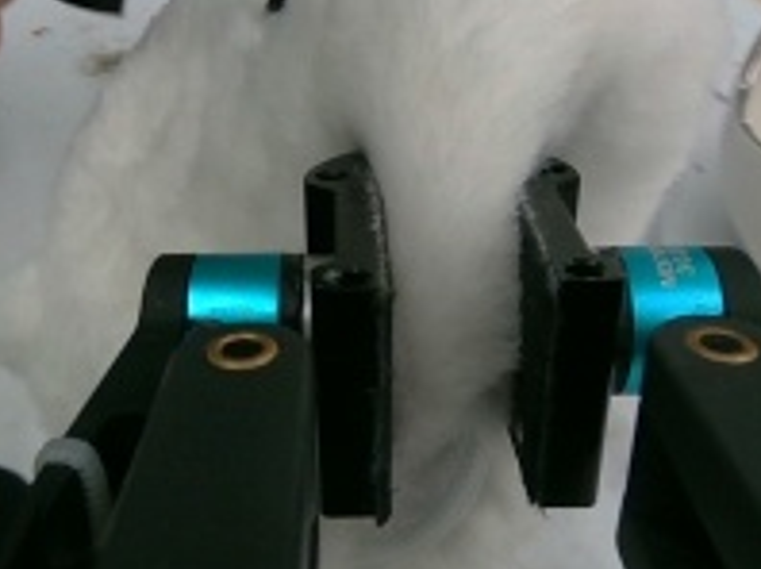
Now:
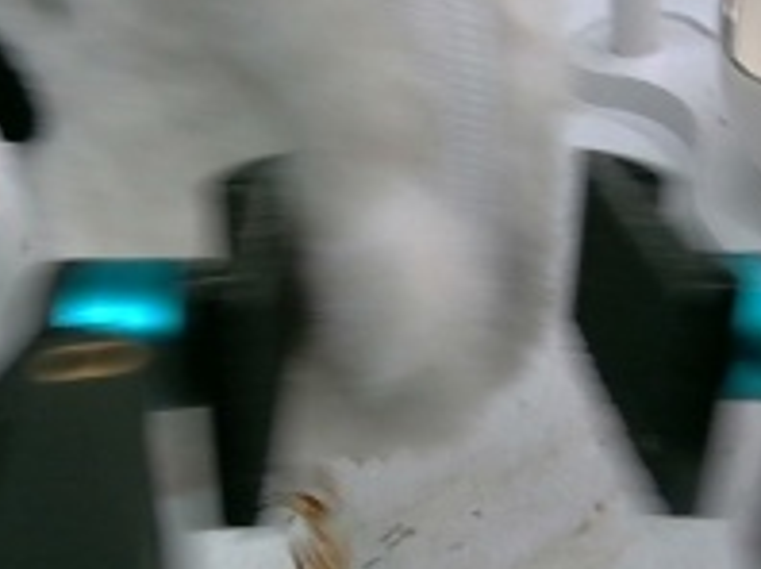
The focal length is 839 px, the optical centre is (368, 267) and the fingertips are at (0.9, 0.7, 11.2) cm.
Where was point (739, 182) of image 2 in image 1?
[700, 223]
